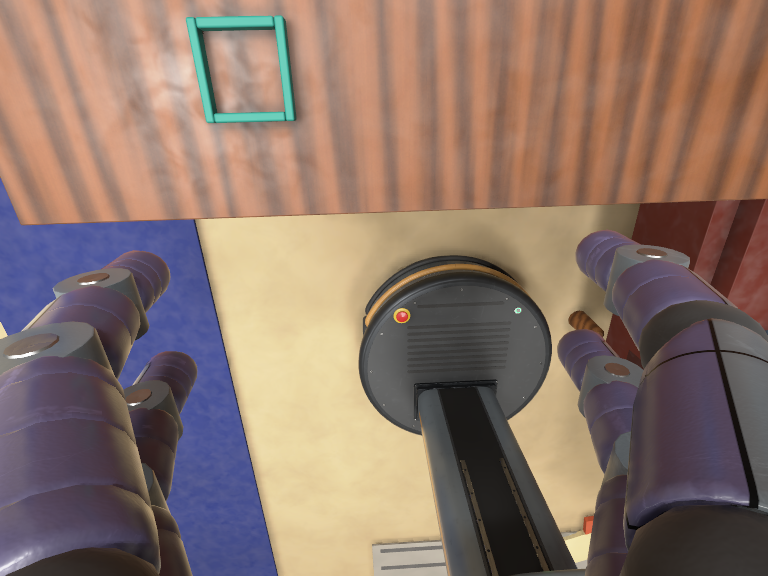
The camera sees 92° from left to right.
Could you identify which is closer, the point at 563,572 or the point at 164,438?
the point at 164,438

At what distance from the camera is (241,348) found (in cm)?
137.5

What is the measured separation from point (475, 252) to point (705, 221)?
0.60 meters

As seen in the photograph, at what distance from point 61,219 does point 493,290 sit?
2.994 ft

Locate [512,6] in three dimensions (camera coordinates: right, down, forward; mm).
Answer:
(111, -243, 324)

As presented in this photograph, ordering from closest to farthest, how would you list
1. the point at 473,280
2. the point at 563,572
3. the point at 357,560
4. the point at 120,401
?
the point at 120,401, the point at 563,572, the point at 473,280, the point at 357,560

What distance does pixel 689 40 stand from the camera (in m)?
0.34

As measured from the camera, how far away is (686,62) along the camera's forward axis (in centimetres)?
34.7

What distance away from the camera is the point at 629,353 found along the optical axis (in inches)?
41.78

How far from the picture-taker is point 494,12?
0.33 meters

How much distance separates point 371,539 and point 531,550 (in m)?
1.41

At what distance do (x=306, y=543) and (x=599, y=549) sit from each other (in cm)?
217.2

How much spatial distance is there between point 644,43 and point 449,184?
21.0 centimetres

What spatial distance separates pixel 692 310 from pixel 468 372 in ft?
3.64

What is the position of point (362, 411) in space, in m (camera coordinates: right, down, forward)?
(-0.087, 0.502, 1.521)

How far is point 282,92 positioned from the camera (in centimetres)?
34.2

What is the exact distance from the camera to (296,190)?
0.38 meters

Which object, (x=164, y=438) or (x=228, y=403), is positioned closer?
(x=164, y=438)

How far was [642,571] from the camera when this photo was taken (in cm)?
4.1

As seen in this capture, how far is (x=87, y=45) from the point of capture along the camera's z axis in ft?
1.05

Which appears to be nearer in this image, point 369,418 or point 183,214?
point 183,214

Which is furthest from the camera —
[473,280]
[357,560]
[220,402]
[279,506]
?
[357,560]

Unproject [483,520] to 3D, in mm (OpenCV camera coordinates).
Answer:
(203, 475, 764)
